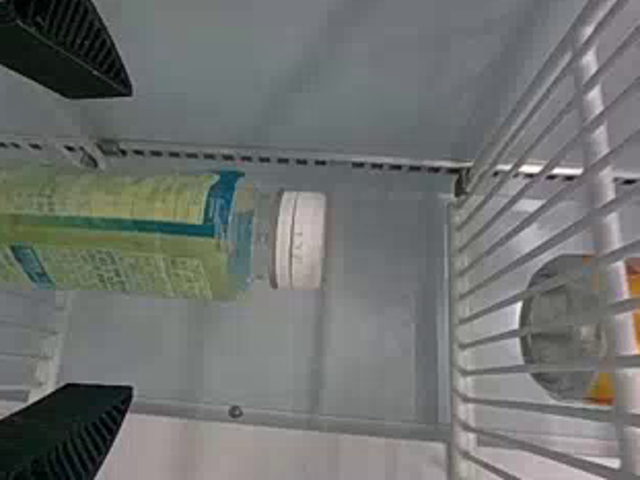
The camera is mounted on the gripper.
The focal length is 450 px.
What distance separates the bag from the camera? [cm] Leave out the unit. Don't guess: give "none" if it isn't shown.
none
